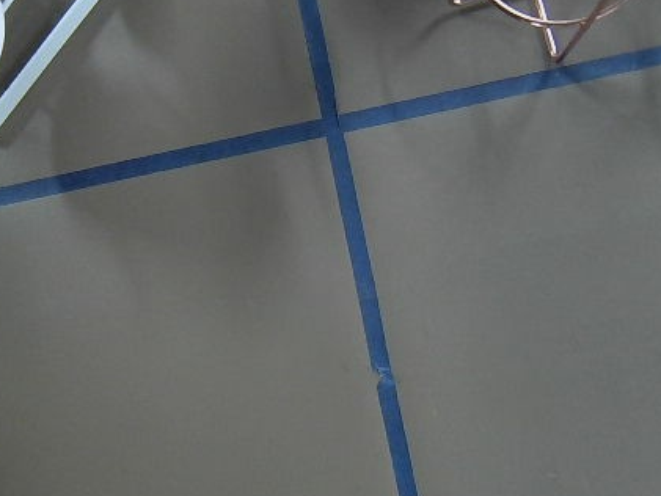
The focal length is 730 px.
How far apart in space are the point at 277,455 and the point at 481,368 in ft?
0.386

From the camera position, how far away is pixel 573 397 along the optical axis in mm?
373

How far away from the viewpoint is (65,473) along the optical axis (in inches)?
15.40

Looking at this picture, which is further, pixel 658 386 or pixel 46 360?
pixel 46 360

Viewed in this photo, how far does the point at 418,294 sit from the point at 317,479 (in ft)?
0.367

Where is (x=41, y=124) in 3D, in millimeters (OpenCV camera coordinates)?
(-155, -66, 403)

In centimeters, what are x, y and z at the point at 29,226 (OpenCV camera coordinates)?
(-16.2, -1.1, 40.0)

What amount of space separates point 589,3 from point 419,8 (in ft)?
0.288

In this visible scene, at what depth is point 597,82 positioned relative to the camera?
382 mm

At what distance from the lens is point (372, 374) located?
38.2cm

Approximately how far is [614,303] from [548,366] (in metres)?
0.047

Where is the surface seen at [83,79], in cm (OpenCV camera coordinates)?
(-13.2, -9.0, 40.2)

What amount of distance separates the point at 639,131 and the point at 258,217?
0.204 m

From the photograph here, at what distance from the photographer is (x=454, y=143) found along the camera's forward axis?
0.386m

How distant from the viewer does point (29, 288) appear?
39.9 centimetres

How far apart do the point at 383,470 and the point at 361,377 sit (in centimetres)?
5.0

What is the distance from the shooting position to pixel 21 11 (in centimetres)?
40.6

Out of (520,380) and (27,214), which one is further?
(27,214)

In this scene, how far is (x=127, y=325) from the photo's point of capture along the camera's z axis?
1.290 ft

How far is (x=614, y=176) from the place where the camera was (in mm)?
378

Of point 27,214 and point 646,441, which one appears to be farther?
point 27,214
